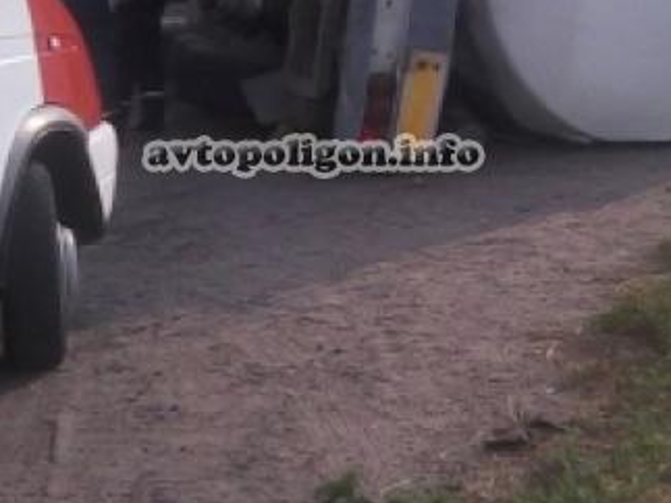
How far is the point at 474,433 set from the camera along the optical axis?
5012mm

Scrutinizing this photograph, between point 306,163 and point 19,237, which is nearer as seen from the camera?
point 19,237

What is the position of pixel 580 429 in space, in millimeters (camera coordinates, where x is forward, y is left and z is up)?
(4956, -728, -526)

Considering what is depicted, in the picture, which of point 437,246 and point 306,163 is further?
point 306,163

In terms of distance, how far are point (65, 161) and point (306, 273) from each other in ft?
4.69

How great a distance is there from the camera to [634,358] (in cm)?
556

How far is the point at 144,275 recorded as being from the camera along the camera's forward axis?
7.12 meters

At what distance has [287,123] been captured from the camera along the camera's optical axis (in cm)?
909

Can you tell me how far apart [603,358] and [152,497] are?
174 cm

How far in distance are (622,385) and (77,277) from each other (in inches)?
92.5

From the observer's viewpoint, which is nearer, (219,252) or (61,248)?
(61,248)

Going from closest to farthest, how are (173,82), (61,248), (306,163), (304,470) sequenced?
(304,470)
(61,248)
(306,163)
(173,82)

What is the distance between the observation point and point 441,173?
8.88m

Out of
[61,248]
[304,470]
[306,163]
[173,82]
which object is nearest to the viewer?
[304,470]

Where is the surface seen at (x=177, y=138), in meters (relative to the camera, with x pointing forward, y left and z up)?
(10.49, 1.01, 0.72)

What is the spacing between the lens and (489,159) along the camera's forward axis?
30.0 ft

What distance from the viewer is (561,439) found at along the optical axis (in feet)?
16.0

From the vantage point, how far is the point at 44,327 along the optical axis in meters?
5.63

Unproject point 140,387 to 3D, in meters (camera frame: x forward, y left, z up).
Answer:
(5.63, 0.66, -0.46)

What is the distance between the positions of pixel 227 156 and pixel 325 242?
2.03 m

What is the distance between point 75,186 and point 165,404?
105 centimetres

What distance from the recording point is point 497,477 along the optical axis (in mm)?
4653

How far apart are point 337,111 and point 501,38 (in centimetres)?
96
